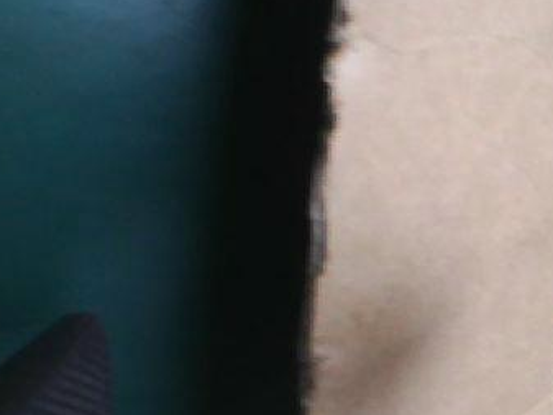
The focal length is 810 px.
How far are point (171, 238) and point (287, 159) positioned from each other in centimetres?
2.4

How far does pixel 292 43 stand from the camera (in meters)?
0.132

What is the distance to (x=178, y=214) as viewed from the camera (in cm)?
13.9

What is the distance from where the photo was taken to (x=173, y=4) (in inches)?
4.86

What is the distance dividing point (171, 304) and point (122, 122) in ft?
0.116

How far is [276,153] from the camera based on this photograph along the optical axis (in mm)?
140

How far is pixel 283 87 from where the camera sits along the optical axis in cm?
13.5

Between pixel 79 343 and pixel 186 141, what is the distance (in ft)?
0.129

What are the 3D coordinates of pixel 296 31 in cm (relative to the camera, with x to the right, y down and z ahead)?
(0.3, -2.9, 13.2)

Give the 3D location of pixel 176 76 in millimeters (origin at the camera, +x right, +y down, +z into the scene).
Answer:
(-16, -21, 128)

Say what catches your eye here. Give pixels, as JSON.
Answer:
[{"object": "cover", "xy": [498, 151]}]

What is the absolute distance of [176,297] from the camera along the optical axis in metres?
0.146

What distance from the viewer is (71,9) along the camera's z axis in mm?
119

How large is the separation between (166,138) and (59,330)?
1.42 inches

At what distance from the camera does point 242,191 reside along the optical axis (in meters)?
0.141
